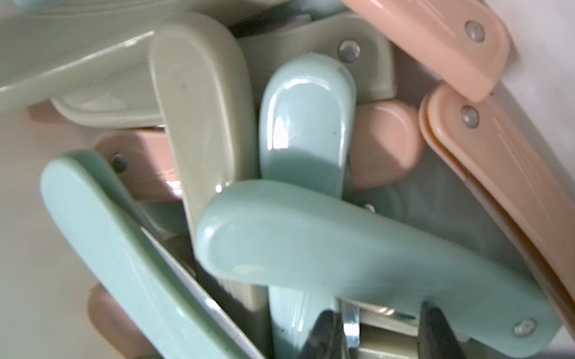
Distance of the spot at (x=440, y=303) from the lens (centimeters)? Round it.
10 centimeters
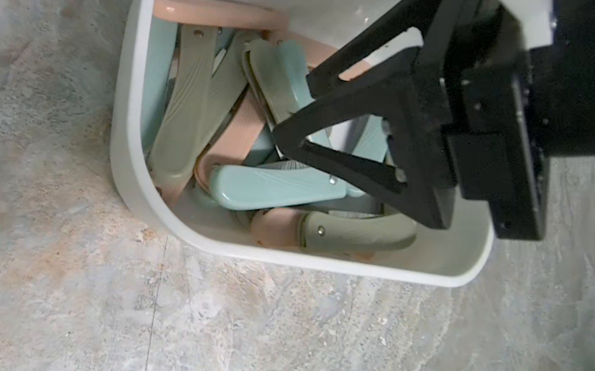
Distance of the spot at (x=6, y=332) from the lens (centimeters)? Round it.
18 centimeters
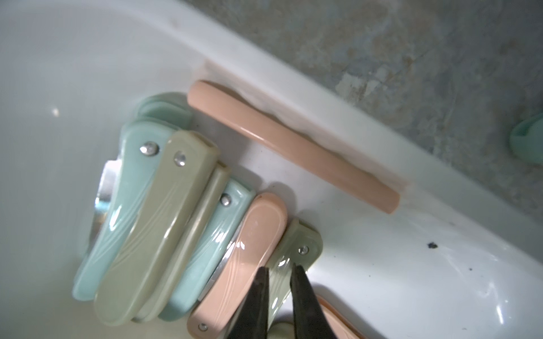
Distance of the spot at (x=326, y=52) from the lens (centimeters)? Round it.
9 centimeters
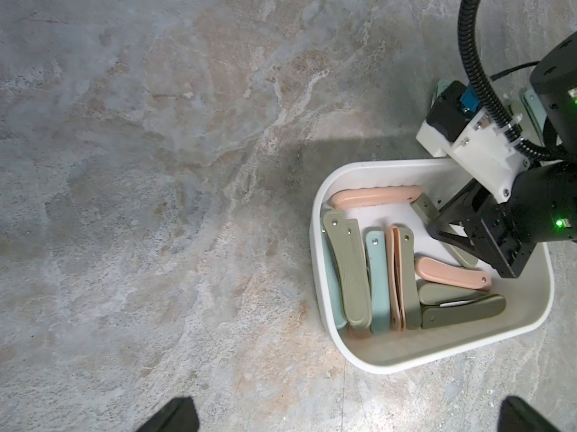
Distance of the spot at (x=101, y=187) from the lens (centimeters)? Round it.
29 centimeters
